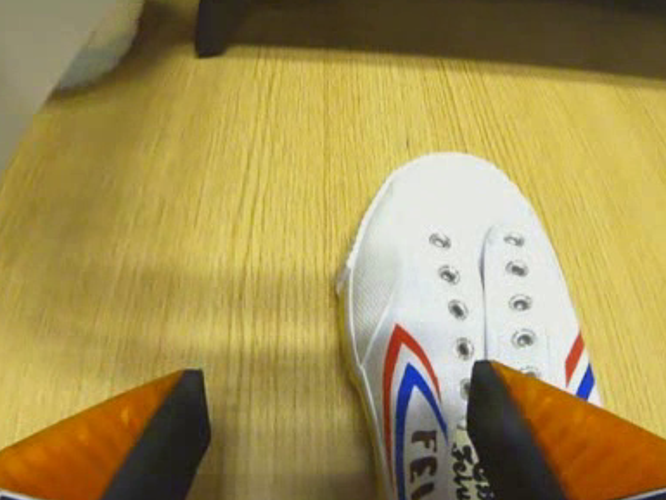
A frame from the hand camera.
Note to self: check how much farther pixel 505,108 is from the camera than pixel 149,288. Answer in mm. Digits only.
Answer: 84
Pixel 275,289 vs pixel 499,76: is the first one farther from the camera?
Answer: No.
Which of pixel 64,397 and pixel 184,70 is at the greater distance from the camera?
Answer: pixel 184,70
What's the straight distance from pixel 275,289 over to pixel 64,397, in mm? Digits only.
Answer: 108
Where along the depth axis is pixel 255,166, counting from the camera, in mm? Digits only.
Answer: 282
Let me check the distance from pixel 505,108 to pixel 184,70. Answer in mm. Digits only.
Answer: 206
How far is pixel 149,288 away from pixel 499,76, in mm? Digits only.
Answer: 264
